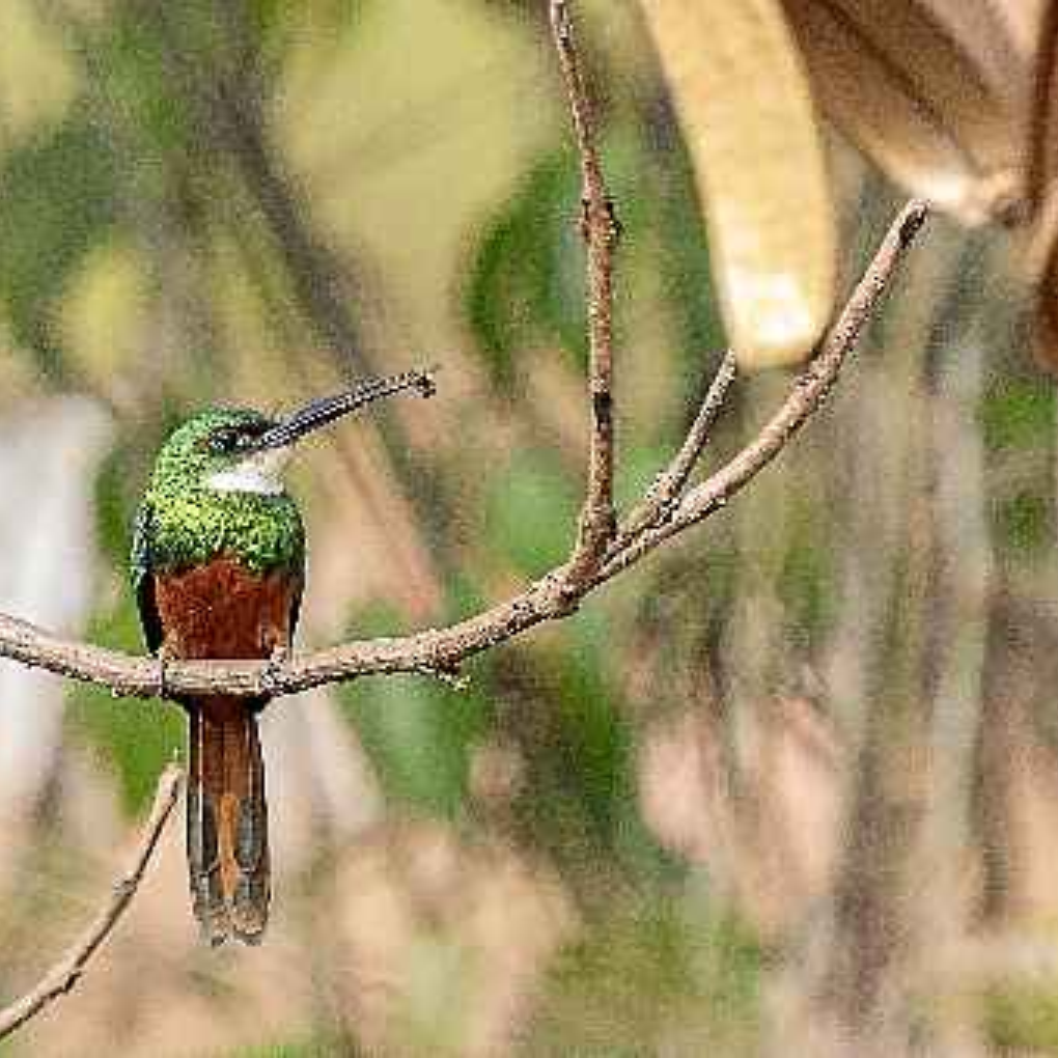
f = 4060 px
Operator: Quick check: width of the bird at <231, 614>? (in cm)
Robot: Around 6 centimetres.
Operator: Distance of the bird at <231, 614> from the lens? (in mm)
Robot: Around 1449 millimetres.
